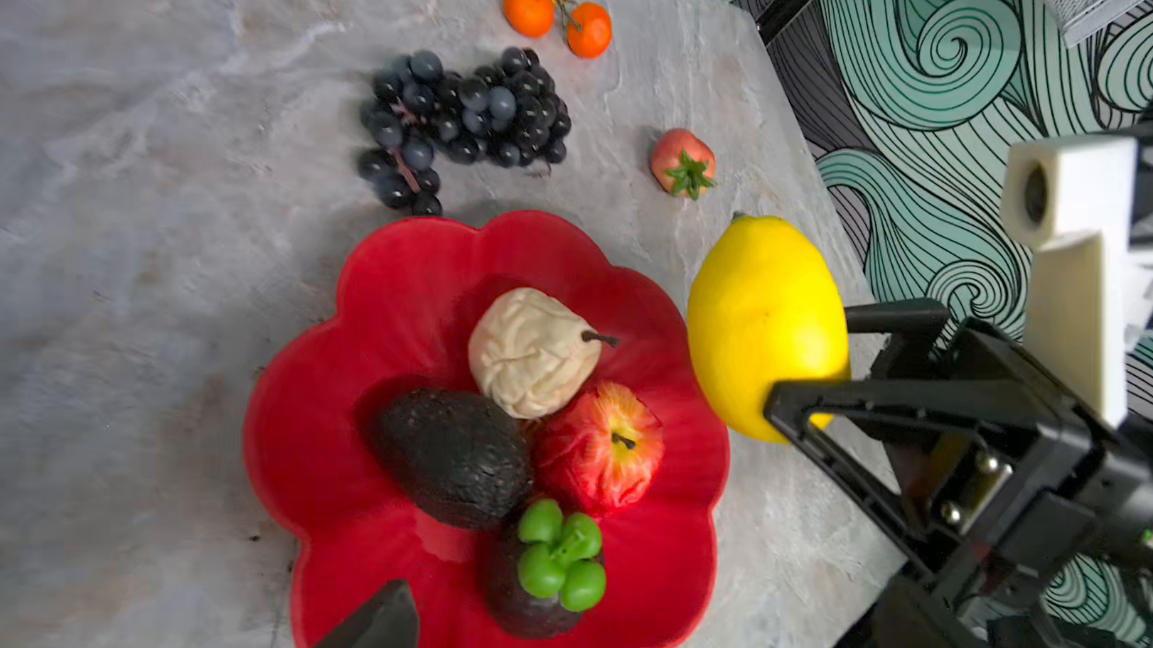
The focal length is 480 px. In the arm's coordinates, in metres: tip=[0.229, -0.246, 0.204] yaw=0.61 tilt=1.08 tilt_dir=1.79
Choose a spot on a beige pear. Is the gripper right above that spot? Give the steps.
Beige pear: at (527, 350)
Spot straight below the gripper: (414, 591)
Gap right in the image ≈ 0.018 m
Gap up in the image ≈ 0.102 m
Image right, in the arm's axes = (cos(yaw), sin(yaw)) = (cos(0.61), sin(0.61)) = (0.820, 0.573)
Image up, in the arm's axes = (-sin(yaw), cos(yaw)) = (-0.573, 0.820)
Move = gap right × image right + gap up × image up = 0.018 × (0.820, 0.573) + 0.102 × (-0.573, 0.820) = (-0.044, 0.094) m
New position = tip + move = (0.229, -0.246) + (-0.044, 0.094) = (0.185, -0.152) m
Length of the move = √((-0.044)² + 0.094²) = 0.104 m
Lined up (within 0.02 m)? 0.104 ≥ 0.02, so no
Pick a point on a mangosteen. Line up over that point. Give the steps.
Mangosteen: at (542, 580)
Spot straight below the gripper: (414, 591)
Gap right in the image ≈ 0.040 m
Gap up in the image ≈ 0.005 m
Image right, in the arm's axes = (cos(yaw), sin(yaw)) = (cos(0.61), sin(0.61)) = (0.820, 0.573)
Image up, in the arm's axes = (-sin(yaw), cos(yaw)) = (-0.573, 0.820)
Move = gap right × image right + gap up × image up = 0.040 × (0.820, 0.573) + 0.005 × (-0.573, 0.820) = (0.030, 0.027) m
New position = tip + move = (0.229, -0.246) + (0.030, 0.027) = (0.259, -0.219) m
Length of the move = √(0.030² + 0.027²) = 0.040 m
Already lined up (within 0.02 m)? 0.040 ≥ 0.02, so no
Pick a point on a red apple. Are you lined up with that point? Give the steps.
Red apple: at (601, 446)
Spot straight below the gripper: (414, 591)
Gap right in the image ≈ 0.064 m
Gap up in the image ≈ 0.063 m
Image right, in the arm's axes = (cos(yaw), sin(yaw)) = (cos(0.61), sin(0.61)) = (0.820, 0.573)
Image up, in the arm's axes = (-sin(yaw), cos(yaw)) = (-0.573, 0.820)
Move = gap right × image right + gap up × image up = 0.064 × (0.820, 0.573) + 0.063 × (-0.573, 0.820) = (0.016, 0.088) m
New position = tip + move = (0.229, -0.246) + (0.016, 0.088) = (0.245, -0.158) m
Length of the move = √(0.016² + 0.088²) = 0.089 m
Lined up (within 0.02 m)? 0.089 ≥ 0.02, so no
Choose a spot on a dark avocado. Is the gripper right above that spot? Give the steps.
Dark avocado: at (453, 458)
Spot straight below the gripper: (414, 591)
Gap right in the image ≈ -0.006 m, after correcting for the viewing angle (in raw pixels, the point is right of the landing spot)
Gap up in the image ≈ 0.051 m
Image right, in the arm's axes = (cos(yaw), sin(yaw)) = (cos(0.61), sin(0.61)) = (0.820, 0.573)
Image up, in the arm's axes = (-sin(yaw), cos(yaw)) = (-0.573, 0.820)
Move = gap right × image right + gap up × image up = -0.006 × (0.820, 0.573) + 0.051 × (-0.573, 0.820) = (-0.034, 0.038) m
New position = tip + move = (0.229, -0.246) + (-0.034, 0.038) = (0.195, -0.208) m
Length of the move = √((-0.034)² + 0.038²) = 0.051 m
Lined up (within 0.02 m)? 0.051 ≥ 0.02, so no
